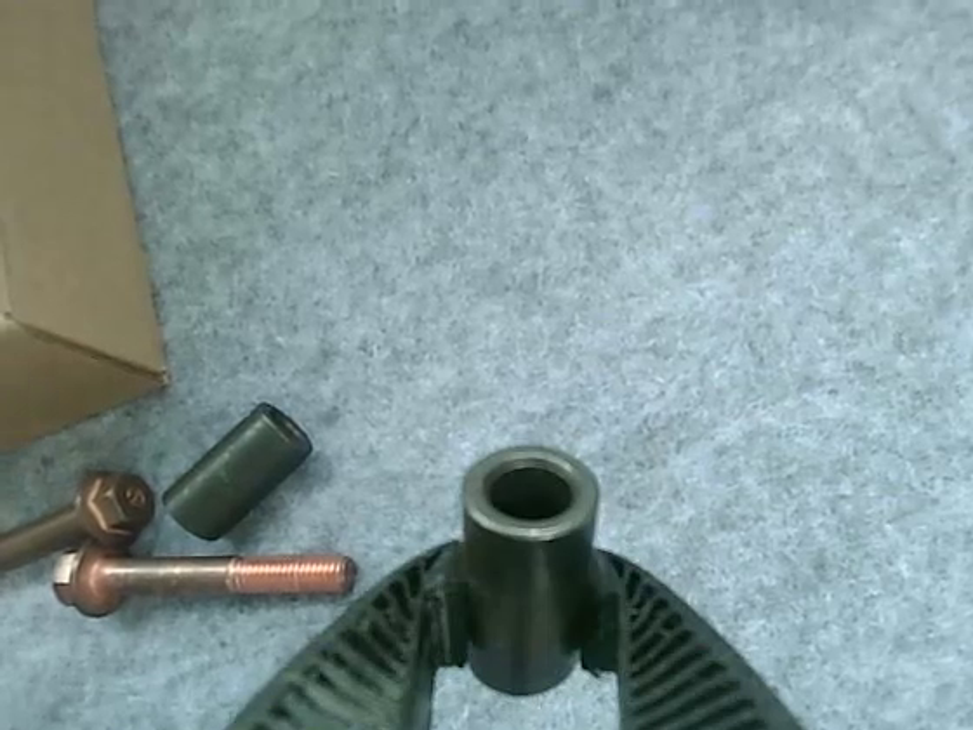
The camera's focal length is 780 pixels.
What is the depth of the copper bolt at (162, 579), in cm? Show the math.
Physical size ≈ 7.5 cm
Endpoints: (54, 579), (353, 579)
Size in pixels = 353 − 54 = 299 px
Distance from the camera = focal length × physical size ÷ size in pixels = 780 × 7.5 ÷ 299 = 19.6 cm
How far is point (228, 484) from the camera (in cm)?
19.6
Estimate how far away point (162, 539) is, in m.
0.212
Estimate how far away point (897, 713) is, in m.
0.172
